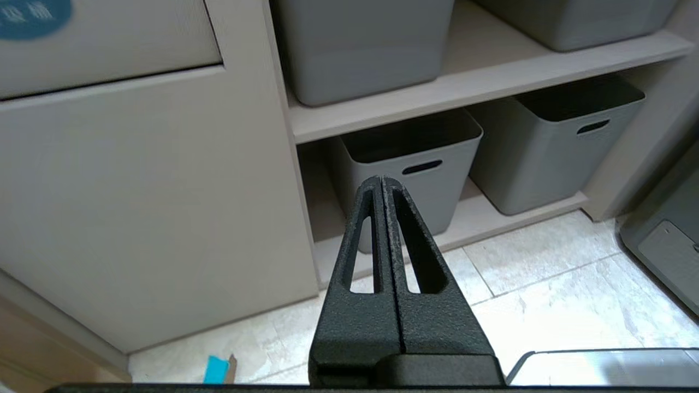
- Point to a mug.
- I can't spot any mug.
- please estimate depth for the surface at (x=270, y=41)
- 382 millimeters.
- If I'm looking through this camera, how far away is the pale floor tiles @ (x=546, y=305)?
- 777 millimeters.
